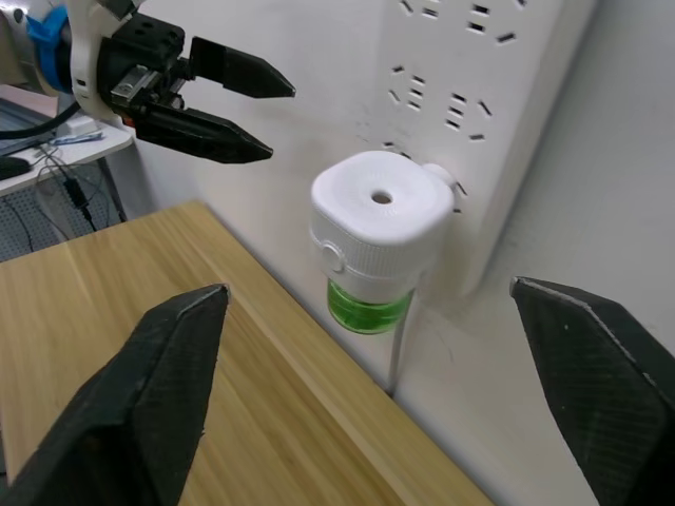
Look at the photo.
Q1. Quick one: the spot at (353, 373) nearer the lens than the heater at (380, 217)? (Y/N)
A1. N

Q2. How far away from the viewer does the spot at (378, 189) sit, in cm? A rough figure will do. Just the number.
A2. 18

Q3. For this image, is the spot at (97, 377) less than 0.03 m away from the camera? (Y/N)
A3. N

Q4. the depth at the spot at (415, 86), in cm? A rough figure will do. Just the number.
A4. 19

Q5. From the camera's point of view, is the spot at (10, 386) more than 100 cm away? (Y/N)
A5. N

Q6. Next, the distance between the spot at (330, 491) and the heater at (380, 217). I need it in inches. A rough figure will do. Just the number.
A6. 11

